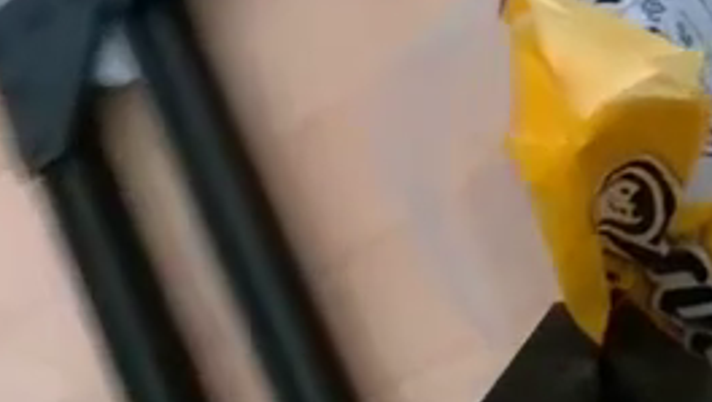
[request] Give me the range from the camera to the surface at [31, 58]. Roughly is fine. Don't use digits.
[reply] Thirty-three centimetres.
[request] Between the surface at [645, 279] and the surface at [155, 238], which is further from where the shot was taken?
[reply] The surface at [155, 238].
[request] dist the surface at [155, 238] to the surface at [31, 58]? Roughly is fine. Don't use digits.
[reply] Eight centimetres.
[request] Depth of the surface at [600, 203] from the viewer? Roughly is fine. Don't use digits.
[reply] Nine centimetres.
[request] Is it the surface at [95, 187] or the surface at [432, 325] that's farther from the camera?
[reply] The surface at [95, 187].
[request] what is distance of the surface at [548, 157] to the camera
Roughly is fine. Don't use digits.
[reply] Nine centimetres.
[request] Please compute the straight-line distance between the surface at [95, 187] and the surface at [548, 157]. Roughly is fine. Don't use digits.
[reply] Twenty-six centimetres.
